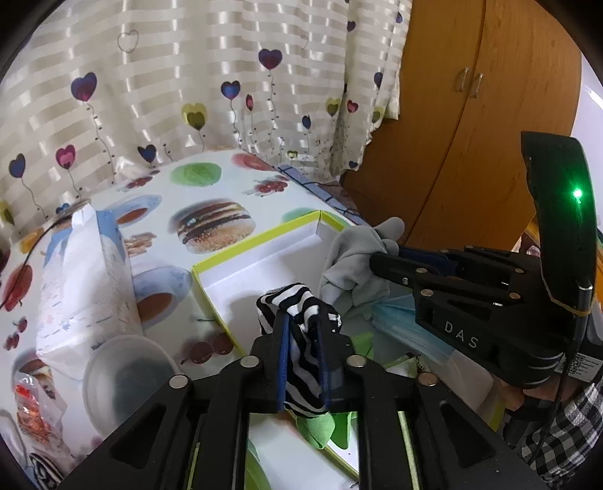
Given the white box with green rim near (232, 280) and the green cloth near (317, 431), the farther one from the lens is the white box with green rim.
